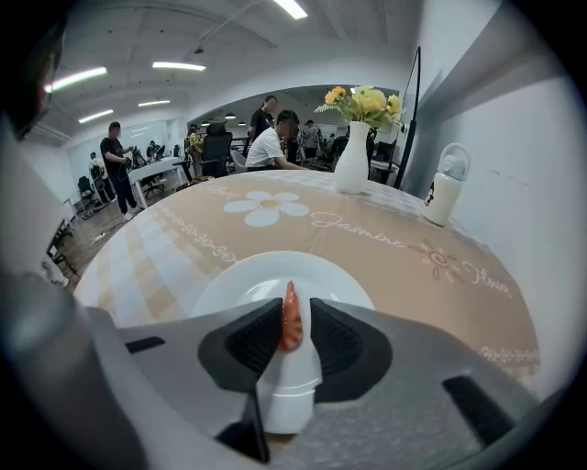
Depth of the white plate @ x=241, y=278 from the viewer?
It's 13.5 cm away.

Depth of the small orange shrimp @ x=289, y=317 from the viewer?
It's 10.2 cm away.

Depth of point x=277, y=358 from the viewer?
It's 9.3 cm away.

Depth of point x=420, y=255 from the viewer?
It's 18.4 cm away.

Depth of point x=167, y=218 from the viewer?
It's 23.5 cm away.

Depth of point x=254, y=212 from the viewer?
It's 27.0 cm away.

